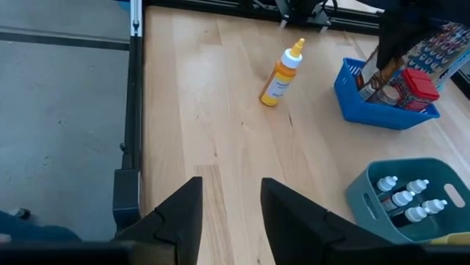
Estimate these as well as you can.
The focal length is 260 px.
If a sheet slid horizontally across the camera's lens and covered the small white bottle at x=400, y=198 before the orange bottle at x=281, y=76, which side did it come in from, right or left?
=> right
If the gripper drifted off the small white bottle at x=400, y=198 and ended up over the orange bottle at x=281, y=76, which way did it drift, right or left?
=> left
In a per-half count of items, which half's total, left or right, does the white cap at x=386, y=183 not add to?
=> left
